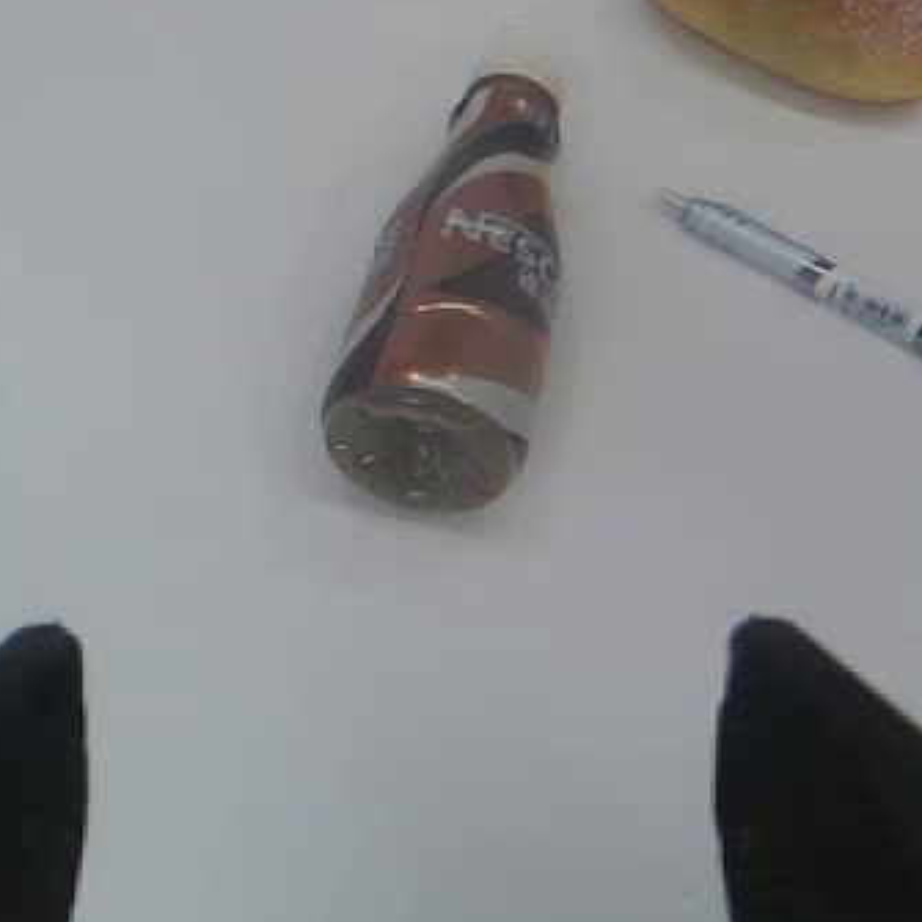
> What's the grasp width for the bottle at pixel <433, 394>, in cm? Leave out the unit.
5.3
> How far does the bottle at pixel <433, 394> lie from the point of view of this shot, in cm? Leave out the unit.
35.2
